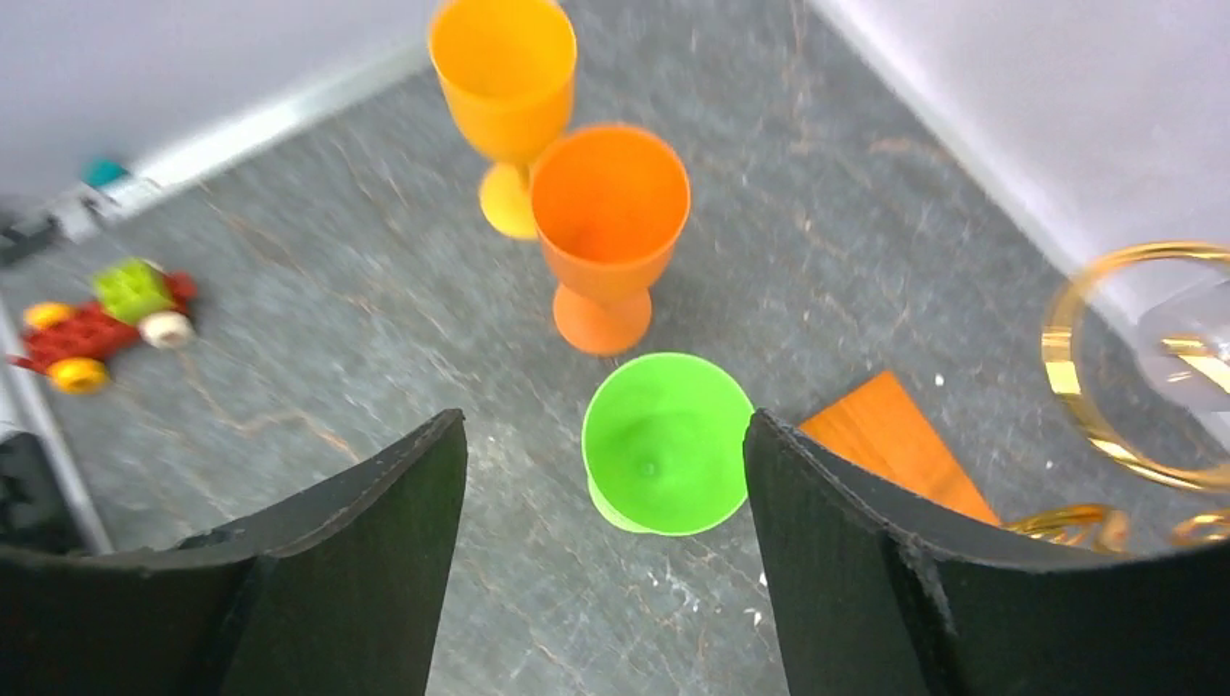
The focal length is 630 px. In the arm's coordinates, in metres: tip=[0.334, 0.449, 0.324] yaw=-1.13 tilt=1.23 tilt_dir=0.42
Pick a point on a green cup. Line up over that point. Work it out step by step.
Green cup: pixel (667, 413)
Spot straight below the gripper: (592, 492)
Gap right in the image: about 0.040 m
Gap up in the image: about 0.045 m
Image right, in the arm's axes = (cos(yaw), sin(yaw)) = (cos(-1.13), sin(-1.13)) = (0.427, -0.904)
Image up, in the arm's axes = (-sin(yaw), cos(yaw)) = (0.904, 0.427)
Move = gap right * image right + gap up * image up = 0.040 * (0.427, -0.904) + 0.045 * (0.904, 0.427) = (0.058, -0.017) m
Goal = tip + move = (0.334, 0.449) + (0.058, -0.017) = (0.392, 0.432) m
Distance to move = sqrt(0.058^2 + (-0.017)^2) = 0.060 m
Already lined up (within 0.02 m)? 0.060 >= 0.02, so no
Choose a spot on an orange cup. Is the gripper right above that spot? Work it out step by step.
Orange cup: pixel (608, 187)
Spot straight below the gripper: (592, 492)
Gap right in the image: about 0.008 m
Gap up in the image: about 0.180 m
Image right, in the arm's axes = (cos(yaw), sin(yaw)) = (cos(-1.13), sin(-1.13)) = (0.427, -0.904)
Image up, in the arm's axes = (-sin(yaw), cos(yaw)) = (0.904, 0.427)
Move = gap right * image right + gap up * image up = 0.008 * (0.427, -0.904) + 0.180 * (0.904, 0.427) = (0.166, 0.070) m
Goal = tip + move = (0.334, 0.449) + (0.166, 0.070) = (0.500, 0.519) m
Distance to move = sqrt(0.166^2 + 0.070^2) = 0.180 m
Lined up (within 0.02 m)? 0.180 >= 0.02, so no
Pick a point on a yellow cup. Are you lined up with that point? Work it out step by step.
Yellow cup: pixel (501, 42)
Spot straight below the gripper: (592, 492)
Gap right in the image: about -0.059 m
Gap up in the image: about 0.276 m
Image right, in the arm's axes = (cos(yaw), sin(yaw)) = (cos(-1.13), sin(-1.13)) = (0.427, -0.904)
Image up, in the arm's axes = (-sin(yaw), cos(yaw)) = (0.904, 0.427)
Move = gap right * image right + gap up * image up = -0.059 * (0.427, -0.904) + 0.276 * (0.904, 0.427) = (0.224, 0.171) m
Goal = tip + move = (0.334, 0.449) + (0.224, 0.171) = (0.558, 0.620) m
Distance to move = sqrt(0.224^2 + 0.171^2) = 0.282 m
Lined up (within 0.02 m)? 0.282 >= 0.02, so no
